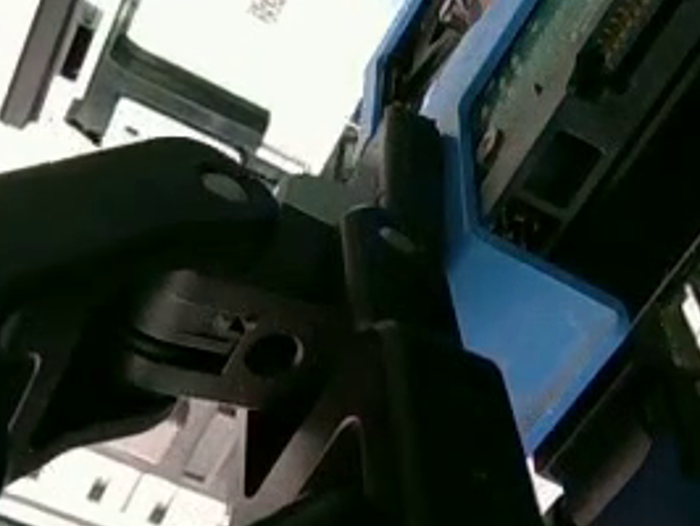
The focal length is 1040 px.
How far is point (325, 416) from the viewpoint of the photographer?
0.100 meters

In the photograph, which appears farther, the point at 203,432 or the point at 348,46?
the point at 203,432

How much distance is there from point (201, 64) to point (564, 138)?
227mm

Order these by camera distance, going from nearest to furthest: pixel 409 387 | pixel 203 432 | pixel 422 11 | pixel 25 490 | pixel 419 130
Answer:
pixel 409 387
pixel 419 130
pixel 422 11
pixel 203 432
pixel 25 490

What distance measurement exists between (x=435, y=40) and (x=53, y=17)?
15.8cm

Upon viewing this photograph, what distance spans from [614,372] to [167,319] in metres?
0.061

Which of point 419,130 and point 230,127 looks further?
point 230,127

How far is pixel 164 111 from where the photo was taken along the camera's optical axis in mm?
340

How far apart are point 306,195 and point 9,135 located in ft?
0.815

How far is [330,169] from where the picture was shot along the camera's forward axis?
35.8 centimetres

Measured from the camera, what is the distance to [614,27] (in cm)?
12.8

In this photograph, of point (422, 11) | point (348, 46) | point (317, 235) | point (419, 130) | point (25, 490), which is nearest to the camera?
point (317, 235)

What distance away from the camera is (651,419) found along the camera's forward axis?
0.121m

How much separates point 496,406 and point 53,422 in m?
0.041

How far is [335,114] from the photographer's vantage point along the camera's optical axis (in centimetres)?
34.7

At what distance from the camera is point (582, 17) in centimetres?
13.4

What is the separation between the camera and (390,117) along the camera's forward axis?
0.525ft

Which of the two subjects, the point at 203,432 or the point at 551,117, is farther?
the point at 203,432

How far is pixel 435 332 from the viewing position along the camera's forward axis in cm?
10.3

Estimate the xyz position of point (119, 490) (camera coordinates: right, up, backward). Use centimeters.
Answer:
(-14.1, -14.0, -64.6)

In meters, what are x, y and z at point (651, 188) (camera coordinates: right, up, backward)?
(0.039, 0.010, -0.132)

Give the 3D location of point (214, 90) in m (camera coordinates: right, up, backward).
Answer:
(-0.044, 0.056, -0.346)

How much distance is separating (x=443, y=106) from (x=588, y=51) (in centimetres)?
3.9
